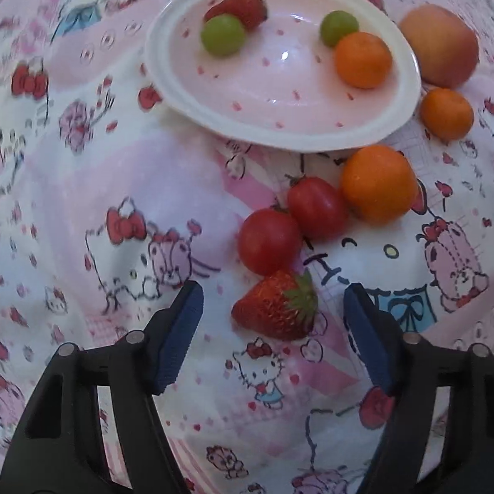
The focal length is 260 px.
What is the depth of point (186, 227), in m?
0.13
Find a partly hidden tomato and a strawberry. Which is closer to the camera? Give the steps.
Partly hidden tomato: at (269, 236), depth ≈ 12.0 cm
Strawberry: at (281, 305), depth ≈ 9.9 cm
Compare the depths: 9.9 < 12.0
Closer: strawberry
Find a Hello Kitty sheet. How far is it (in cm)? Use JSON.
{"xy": [82, 200], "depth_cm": 11.6}
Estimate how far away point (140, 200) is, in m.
0.12
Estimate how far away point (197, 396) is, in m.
0.10
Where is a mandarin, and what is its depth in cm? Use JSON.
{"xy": [378, 181], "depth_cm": 11.9}
